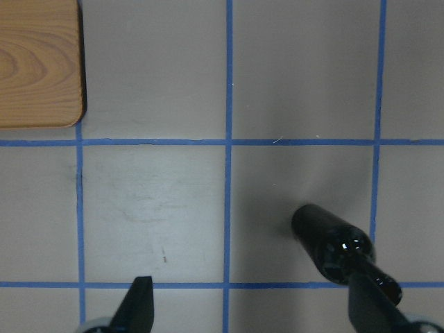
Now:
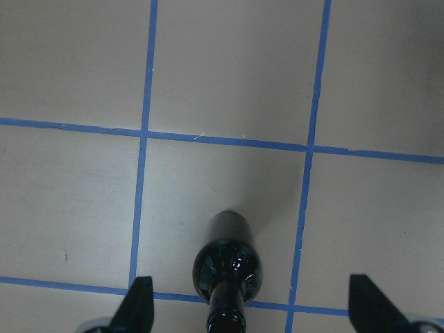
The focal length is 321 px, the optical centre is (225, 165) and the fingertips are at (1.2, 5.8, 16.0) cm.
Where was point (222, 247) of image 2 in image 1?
[336, 233]
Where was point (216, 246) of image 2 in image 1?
[330, 234]
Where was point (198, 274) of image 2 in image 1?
[321, 257]
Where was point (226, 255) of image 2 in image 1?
[343, 239]
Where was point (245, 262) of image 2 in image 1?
[361, 242]
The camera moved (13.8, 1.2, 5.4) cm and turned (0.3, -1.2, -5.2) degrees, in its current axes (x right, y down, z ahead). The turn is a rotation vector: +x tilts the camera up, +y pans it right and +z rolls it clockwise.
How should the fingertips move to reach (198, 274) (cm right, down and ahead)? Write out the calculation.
Match in image 1: (321, 257)
Lens distortion: small
Corrected for the turn = (321, 257) rotated by (-0.3, 1.2, 5.2) degrees = (320, 268)
Parallax in x = 320 − 198 = 122 px
Pixels from centre = 320 − 225 = 95 px
Depth = (focal length × move right − pixels from centre × move ahead) / parallax = (321 × 13.8 − 95 × 5.4) / 122 = (4429.8 − 513) / 122 = 3916.8 / 122 = 32.1 cm
Right of the camera = (x − centre x) × depth / focal length = (198 − 225) × 32.1 / 321 = -2.7 cm
Down from the camera = (y − centre y) × depth / focal length = (274 − 165) × 32.1 / 321 = 10.9 cm
From the fingertips = (right, down, depth) − fingertips = (-2.7, 10.9, 32.1) − (1.2, 5.8, 16.0) = (-3.9, 5.1, 16.1) cm
Between the fingers? no
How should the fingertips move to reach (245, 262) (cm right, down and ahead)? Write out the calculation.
Match in image 1: (361, 242)
Lens distortion: small
Corrected for the turn = (361, 242) rotated by (-0.3, 1.2, 5.2) degrees = (361, 257)
Parallax in x = 361 − 245 = 116 px
Pixels from centre = 361 − 225 = 136 px
Depth = (focal length × move right − pixels from centre × move ahead) / parallax = (321 × 13.8 − 136 × 5.4) / 116 = (4429.8 − 734.4) / 116 = 3695.4 / 116 = 31.9 cm
Right of the camera = (x − centre x) × depth / focal length = (245 − 225) × 31.9 / 321 = 2.0 cm
Down from the camera = (y − centre y) × depth / focal length = (262 − 165) × 31.9 / 321 = 9.6 cm
From the fingertips = (right, down, depth) − fingertips = (2.0, 9.6, 31.9) − (1.2, 5.8, 16.0) = (0.8, 3.8, 15.9) cm
Between the fingers? no
